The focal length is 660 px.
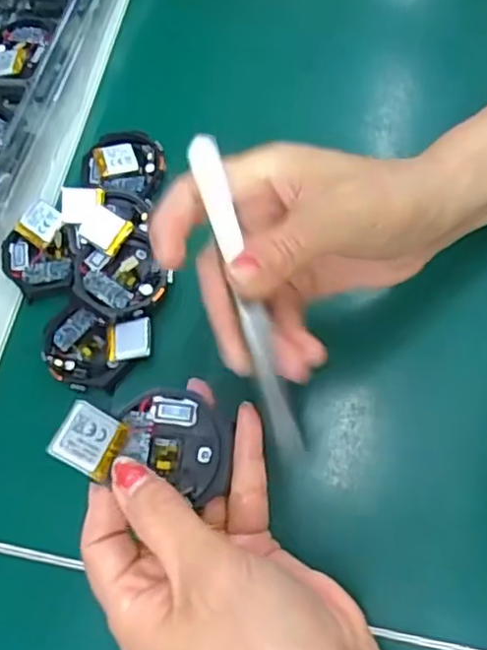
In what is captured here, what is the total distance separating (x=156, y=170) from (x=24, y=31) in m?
0.136

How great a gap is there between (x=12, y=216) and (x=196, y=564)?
24.8 cm

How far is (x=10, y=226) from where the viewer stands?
1.265 ft

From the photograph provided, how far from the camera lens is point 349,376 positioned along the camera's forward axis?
375mm

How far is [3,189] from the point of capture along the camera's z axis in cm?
38.3

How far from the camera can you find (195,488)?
262 millimetres

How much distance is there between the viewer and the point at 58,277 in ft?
1.209

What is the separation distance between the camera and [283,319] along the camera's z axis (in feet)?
0.835

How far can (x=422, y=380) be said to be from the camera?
1.200ft

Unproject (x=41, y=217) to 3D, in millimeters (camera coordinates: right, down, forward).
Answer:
(-115, -63, 374)

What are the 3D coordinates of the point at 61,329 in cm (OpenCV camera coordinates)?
(-9.8, 0.1, 35.7)

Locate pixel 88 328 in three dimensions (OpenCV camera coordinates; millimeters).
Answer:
(-84, 0, 358)

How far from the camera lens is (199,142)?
10.14 inches

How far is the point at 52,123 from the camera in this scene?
1.351 feet

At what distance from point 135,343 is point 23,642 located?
14.8cm
